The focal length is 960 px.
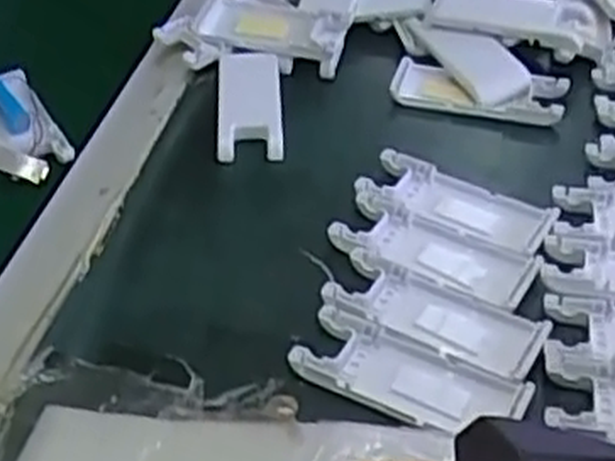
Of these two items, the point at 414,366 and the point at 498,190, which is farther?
the point at 498,190

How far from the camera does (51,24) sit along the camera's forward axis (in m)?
1.413

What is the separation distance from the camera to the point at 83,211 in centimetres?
52.4

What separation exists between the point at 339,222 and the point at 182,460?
16.2 centimetres

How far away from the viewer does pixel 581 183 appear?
531mm

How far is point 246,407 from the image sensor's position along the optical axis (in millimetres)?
430

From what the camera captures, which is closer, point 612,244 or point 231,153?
point 612,244

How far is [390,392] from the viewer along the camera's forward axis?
441mm

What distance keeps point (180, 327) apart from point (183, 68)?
215mm

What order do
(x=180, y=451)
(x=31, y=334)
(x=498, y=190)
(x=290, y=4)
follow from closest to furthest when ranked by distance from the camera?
(x=180, y=451)
(x=31, y=334)
(x=498, y=190)
(x=290, y=4)

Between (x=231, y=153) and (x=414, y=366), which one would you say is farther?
(x=231, y=153)

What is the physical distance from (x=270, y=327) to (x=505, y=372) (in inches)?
4.47

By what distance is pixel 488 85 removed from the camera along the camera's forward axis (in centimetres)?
59.3

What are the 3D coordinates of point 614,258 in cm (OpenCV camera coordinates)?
(15.4, 1.4, 49.2)

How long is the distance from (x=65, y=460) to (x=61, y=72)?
115.7 cm

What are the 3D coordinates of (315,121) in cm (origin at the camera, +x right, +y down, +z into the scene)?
(0.5, -6.8, 59.4)

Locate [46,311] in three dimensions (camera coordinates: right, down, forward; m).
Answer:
(-0.131, 0.040, 0.477)

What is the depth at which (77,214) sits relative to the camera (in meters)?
0.519

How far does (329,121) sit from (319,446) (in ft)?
0.813

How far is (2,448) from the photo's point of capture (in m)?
0.413

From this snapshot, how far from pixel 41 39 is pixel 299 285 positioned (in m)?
1.085

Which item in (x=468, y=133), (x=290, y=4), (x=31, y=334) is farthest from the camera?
(x=290, y=4)

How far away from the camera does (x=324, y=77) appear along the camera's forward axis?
0.626 m
